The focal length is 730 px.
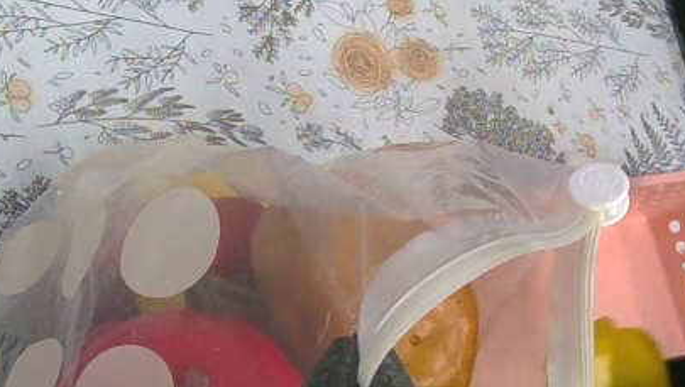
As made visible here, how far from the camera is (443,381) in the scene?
0.196 meters

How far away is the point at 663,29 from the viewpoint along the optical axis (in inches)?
23.10

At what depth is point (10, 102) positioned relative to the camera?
350 mm

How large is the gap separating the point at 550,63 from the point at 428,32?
0.101 m

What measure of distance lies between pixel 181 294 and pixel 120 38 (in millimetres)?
222

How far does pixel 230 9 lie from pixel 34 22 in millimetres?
103

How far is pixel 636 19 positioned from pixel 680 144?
0.345 feet

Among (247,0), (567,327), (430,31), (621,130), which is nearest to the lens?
(567,327)

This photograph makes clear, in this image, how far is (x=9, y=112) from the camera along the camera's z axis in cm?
34.8

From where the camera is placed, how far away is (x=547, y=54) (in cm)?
51.9

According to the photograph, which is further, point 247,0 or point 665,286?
point 665,286

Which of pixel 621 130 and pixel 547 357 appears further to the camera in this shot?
pixel 621 130

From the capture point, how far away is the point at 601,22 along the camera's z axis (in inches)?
21.87

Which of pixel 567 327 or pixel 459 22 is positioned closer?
pixel 567 327

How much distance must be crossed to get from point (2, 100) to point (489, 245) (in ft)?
0.919

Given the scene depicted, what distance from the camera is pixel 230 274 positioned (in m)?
0.201

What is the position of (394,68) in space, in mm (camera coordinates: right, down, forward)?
(33, -76, 455)

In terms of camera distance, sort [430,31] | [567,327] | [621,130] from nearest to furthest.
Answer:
[567,327] → [430,31] → [621,130]

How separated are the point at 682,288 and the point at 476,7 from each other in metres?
0.242

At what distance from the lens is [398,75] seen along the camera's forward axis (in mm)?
454

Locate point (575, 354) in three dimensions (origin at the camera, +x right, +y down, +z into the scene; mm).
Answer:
(64, 44, 193)

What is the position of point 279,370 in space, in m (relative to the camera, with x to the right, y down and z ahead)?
(-0.015, 0.045, 0.179)

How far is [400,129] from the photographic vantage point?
44.3 cm
